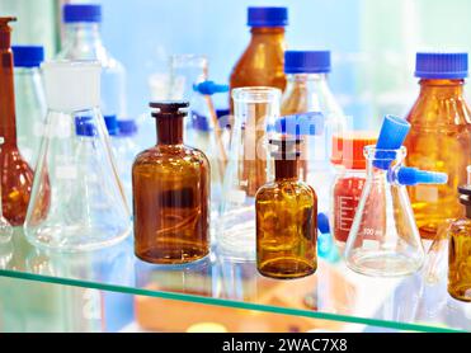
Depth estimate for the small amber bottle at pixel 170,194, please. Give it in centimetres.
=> From the lens, the small amber bottle at pixel 170,194 is about 106.8cm away.
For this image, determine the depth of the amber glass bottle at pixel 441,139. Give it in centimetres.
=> The camera sees the amber glass bottle at pixel 441,139 at a depth of 111.5cm.
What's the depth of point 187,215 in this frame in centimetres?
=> From the lens, point 187,215 is about 107.5cm away.
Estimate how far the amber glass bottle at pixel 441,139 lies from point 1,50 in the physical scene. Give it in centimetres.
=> The estimated distance from the amber glass bottle at pixel 441,139 to point 1,50 is 45.3cm.
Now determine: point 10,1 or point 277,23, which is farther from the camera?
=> In this photo, of point 10,1 and point 277,23, the more distant one is point 10,1.
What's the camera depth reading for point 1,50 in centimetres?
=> The z-distance from the camera to point 1,50 is 117.6cm.
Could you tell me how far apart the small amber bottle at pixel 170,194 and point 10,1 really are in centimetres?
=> The segment joining the small amber bottle at pixel 170,194 and point 10,1 has a length of 47.8cm.
